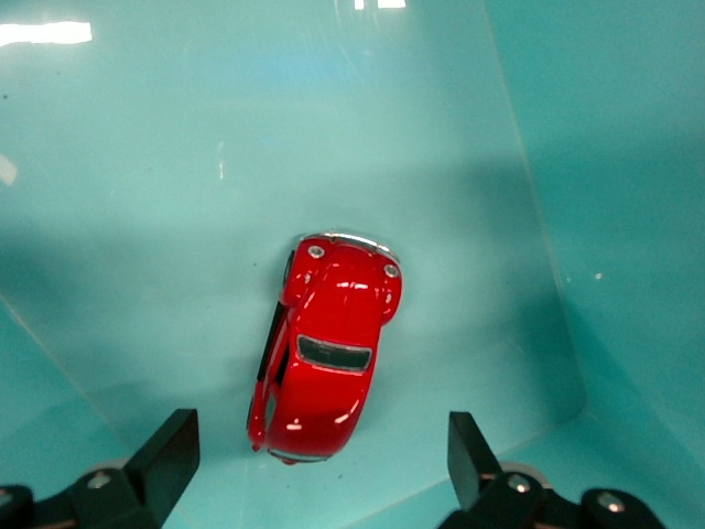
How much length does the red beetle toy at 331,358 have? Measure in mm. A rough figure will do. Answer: It's 99 mm long.
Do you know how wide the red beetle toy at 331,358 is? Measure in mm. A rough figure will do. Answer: 47 mm wide.
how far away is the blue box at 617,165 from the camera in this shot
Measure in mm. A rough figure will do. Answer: Close to 142 mm.
